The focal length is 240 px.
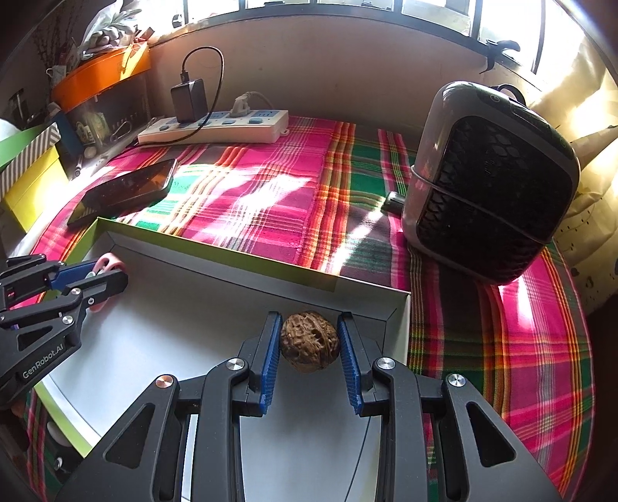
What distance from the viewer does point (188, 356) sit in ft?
0.387

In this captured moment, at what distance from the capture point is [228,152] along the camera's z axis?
0.857ft

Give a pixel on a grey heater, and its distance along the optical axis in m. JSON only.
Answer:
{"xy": [491, 181], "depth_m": 0.099}

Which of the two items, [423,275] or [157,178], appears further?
[157,178]

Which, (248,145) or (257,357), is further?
(248,145)

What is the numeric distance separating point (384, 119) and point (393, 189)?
0.704 ft

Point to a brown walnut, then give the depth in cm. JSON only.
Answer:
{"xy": [309, 341], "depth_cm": 10.0}

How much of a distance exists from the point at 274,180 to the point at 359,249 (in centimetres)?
11.2

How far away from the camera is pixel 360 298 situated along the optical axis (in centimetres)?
12.2

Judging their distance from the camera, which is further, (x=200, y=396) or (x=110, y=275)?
(x=110, y=275)

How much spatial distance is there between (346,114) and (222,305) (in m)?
0.381

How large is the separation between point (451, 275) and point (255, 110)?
1.090 feet

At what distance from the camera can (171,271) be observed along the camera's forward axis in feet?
0.498

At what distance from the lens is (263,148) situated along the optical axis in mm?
267

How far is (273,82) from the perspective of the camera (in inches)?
13.60

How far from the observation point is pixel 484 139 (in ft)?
0.289

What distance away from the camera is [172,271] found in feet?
0.498

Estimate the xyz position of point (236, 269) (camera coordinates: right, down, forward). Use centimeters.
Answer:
(-4.1, 0.6, 13.4)

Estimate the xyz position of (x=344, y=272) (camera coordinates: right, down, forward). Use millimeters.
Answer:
(25, 9, 159)

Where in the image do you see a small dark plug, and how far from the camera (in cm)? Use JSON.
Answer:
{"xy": [392, 203], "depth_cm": 19.9}
